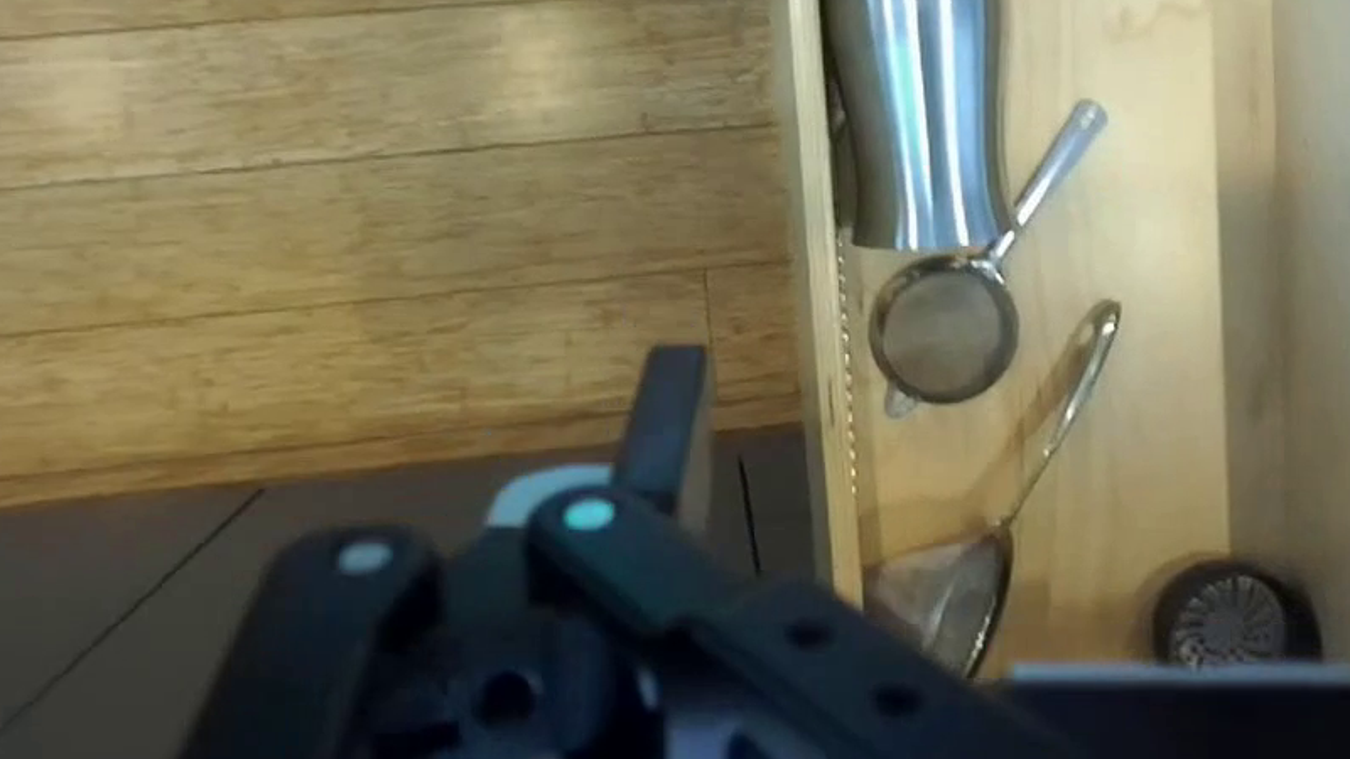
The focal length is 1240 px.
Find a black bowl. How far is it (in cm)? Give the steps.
Position in the image: (1225, 619)
Edges: (1153, 613), (1315, 613)
Span in the image = 1315 - 1153 = 162 px
Physical span ≈ 8.5 cm
Depth = focal length * physical span / span in the image = 1240 * 8.5 / 162 = 65.1 cm
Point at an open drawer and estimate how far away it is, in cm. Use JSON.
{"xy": [1330, 211], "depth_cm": 60.5}
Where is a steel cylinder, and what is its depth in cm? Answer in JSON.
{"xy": [918, 56], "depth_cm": 57.2}
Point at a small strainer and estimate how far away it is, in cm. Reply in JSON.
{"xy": [944, 333], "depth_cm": 62.9}
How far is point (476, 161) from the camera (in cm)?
130.4
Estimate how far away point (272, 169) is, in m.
1.290
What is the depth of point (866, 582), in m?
0.636
